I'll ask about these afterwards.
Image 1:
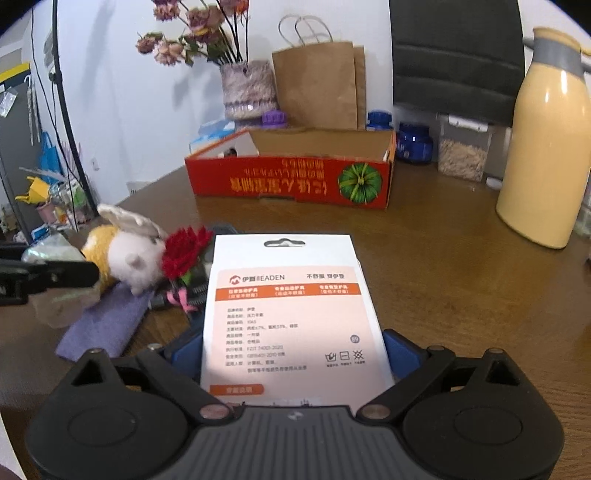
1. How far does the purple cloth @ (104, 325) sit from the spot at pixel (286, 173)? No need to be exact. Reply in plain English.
The real-world distance between the spot at pixel (286, 173) and the purple cloth @ (104, 325) is approximately 294 millimetres.
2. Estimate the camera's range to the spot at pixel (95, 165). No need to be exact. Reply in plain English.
The camera sees the spot at pixel (95, 165) at a depth of 1248 millimetres.
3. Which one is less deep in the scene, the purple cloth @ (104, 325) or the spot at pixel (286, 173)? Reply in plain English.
Of the purple cloth @ (104, 325) and the spot at pixel (286, 173), the shallower in depth is the purple cloth @ (104, 325).
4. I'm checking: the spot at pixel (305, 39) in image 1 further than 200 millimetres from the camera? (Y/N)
Y.
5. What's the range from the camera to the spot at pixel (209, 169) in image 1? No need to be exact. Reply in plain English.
The camera sees the spot at pixel (209, 169) in image 1 at a depth of 400 millimetres.
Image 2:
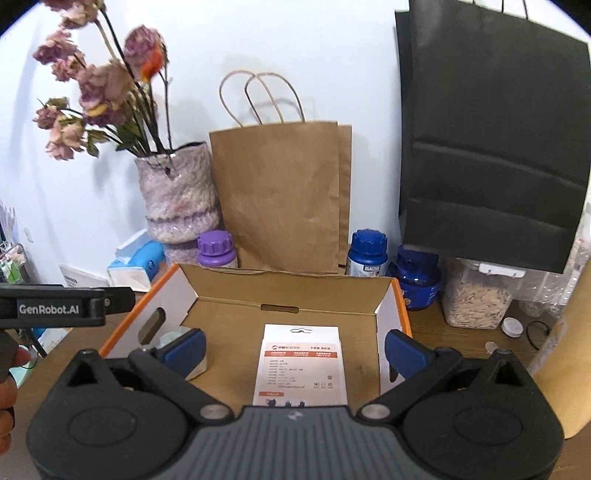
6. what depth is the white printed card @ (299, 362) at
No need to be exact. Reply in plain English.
The estimated depth of the white printed card @ (299, 362) from the camera is 291 millimetres.
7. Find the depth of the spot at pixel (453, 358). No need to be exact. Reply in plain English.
From the lens, the spot at pixel (453, 358) is about 78 millimetres away.
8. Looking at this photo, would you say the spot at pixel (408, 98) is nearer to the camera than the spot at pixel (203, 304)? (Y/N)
Y.
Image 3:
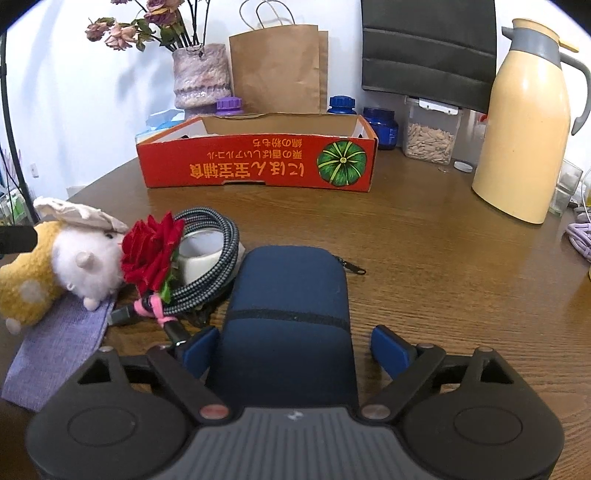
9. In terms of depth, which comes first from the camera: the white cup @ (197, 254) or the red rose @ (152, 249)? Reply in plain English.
From the camera's viewpoint, the closer of the white cup @ (197, 254) and the red rose @ (152, 249) is the red rose.
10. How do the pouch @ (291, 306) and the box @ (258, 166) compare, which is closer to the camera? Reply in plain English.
The pouch @ (291, 306) and the box @ (258, 166) differ in depth, and the closer of them is the pouch.
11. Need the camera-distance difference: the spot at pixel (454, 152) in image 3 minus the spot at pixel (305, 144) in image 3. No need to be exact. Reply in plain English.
Depth-wise, the spot at pixel (454, 152) in image 3 exceeds the spot at pixel (305, 144) in image 3 by 221 millimetres.
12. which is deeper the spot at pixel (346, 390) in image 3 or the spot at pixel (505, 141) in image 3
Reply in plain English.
Comparing how far the spot at pixel (346, 390) in image 3 and the spot at pixel (505, 141) in image 3 are from the camera, the farther is the spot at pixel (505, 141) in image 3.
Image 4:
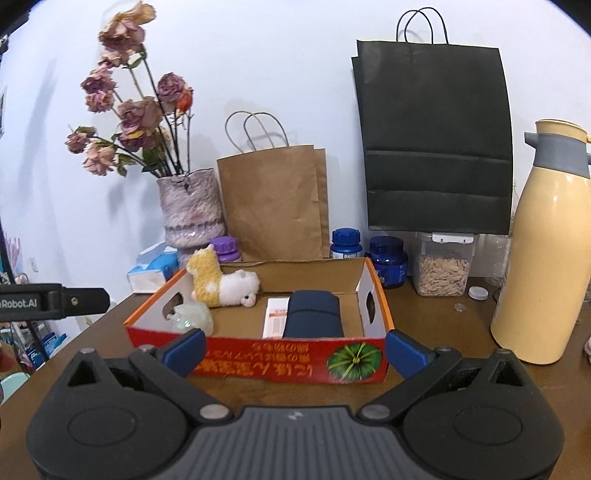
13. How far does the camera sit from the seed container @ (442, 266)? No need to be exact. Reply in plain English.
Seen from the camera, the seed container @ (442, 266) lies at a depth of 422 millimetres.
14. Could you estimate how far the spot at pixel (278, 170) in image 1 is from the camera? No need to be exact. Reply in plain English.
The distance between the camera and the spot at pixel (278, 170) in image 1 comes out to 363 millimetres.
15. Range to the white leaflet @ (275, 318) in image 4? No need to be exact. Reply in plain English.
The image puts the white leaflet @ (275, 318) in image 4 at a depth of 383 millimetres.
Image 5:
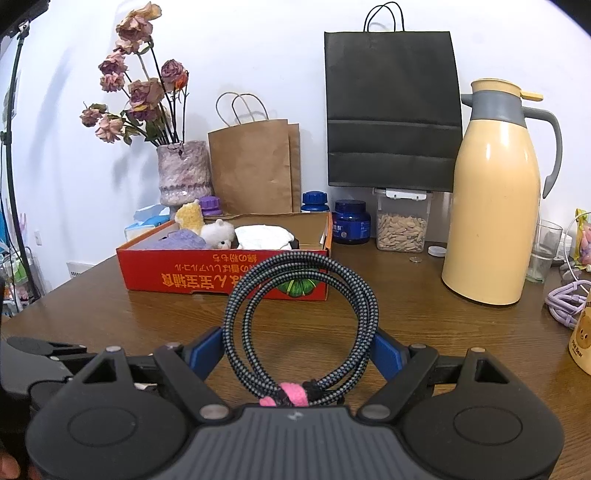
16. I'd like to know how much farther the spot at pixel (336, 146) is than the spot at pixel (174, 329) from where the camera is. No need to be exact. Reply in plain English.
The spot at pixel (336, 146) sits deeper in the scene than the spot at pixel (174, 329), by 164 millimetres.
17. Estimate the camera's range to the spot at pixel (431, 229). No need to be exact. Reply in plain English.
The spot at pixel (431, 229) has a depth from the camera of 569 millimetres.
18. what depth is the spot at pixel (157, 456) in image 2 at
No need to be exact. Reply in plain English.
The spot at pixel (157, 456) in image 2 has a depth from the camera of 37 millimetres.
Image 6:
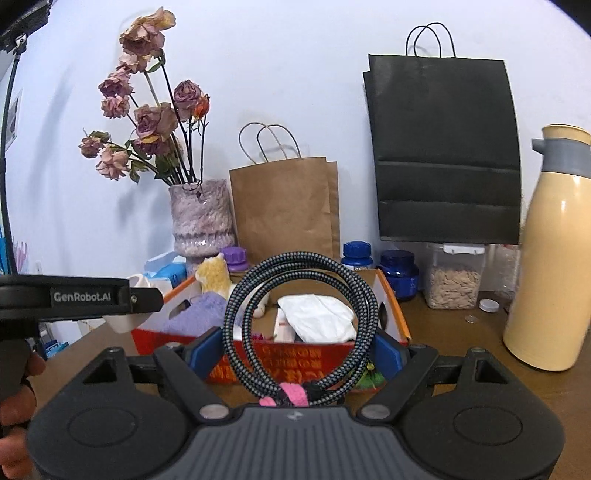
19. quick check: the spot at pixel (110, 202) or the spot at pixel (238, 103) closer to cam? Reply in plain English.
Of the spot at pixel (110, 202) and the spot at pixel (238, 103), the shallower in depth is the spot at pixel (238, 103).
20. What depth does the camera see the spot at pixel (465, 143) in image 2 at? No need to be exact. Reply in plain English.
The distance between the camera and the spot at pixel (465, 143) in image 2 comes out to 231 millimetres.
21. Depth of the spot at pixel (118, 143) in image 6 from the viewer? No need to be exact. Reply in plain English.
The estimated depth of the spot at pixel (118, 143) in image 6 from the camera is 633 millimetres.
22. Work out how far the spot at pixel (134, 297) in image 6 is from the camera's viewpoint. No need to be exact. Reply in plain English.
The depth at the spot at pixel (134, 297) in image 6 is 134 millimetres.
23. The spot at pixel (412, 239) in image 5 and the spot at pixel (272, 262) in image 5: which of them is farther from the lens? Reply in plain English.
From the camera's viewpoint, the farther of the spot at pixel (412, 239) in image 5 and the spot at pixel (272, 262) in image 5 is the spot at pixel (412, 239) in image 5.
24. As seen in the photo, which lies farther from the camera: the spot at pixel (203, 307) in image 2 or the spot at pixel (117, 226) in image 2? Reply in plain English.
Ranking the spot at pixel (203, 307) in image 2 and the spot at pixel (117, 226) in image 2 by depth, the farther comes out as the spot at pixel (117, 226) in image 2.
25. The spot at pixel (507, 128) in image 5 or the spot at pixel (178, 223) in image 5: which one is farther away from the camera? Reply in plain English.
Measured from the camera, the farther of the spot at pixel (507, 128) in image 5 and the spot at pixel (178, 223) in image 5 is the spot at pixel (178, 223) in image 5.
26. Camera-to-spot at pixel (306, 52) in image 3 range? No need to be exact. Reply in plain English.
The distance between the lens and the spot at pixel (306, 52) in image 3 is 416 millimetres.
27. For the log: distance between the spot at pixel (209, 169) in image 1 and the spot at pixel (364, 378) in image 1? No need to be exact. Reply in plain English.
The spot at pixel (209, 169) in image 1 and the spot at pixel (364, 378) in image 1 are 390 millimetres apart.
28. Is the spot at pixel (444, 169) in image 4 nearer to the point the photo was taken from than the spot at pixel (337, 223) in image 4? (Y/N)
Y.
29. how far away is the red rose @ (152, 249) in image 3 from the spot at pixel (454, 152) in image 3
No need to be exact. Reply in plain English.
Between the spot at pixel (454, 152) in image 3 and the red rose @ (152, 249) in image 3, the distance is 634 millimetres.
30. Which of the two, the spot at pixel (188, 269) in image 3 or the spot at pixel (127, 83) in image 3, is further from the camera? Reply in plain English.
Of the spot at pixel (188, 269) in image 3 and the spot at pixel (127, 83) in image 3, the more distant from the viewpoint is the spot at pixel (127, 83) in image 3.
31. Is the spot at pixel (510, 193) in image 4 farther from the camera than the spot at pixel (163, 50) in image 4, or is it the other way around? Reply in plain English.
Between the spot at pixel (510, 193) in image 4 and the spot at pixel (163, 50) in image 4, the greater distance from the camera belongs to the spot at pixel (163, 50) in image 4.
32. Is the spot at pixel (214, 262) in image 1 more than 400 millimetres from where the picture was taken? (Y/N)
N.
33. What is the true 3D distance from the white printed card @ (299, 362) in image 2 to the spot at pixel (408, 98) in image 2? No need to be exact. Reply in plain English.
The estimated distance from the spot at pixel (408, 98) in image 2 to the white printed card @ (299, 362) in image 2 is 331 millimetres.
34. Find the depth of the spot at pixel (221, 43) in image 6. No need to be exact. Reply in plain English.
Along the camera's viewing axis, the spot at pixel (221, 43) in image 6 is 473 millimetres out.
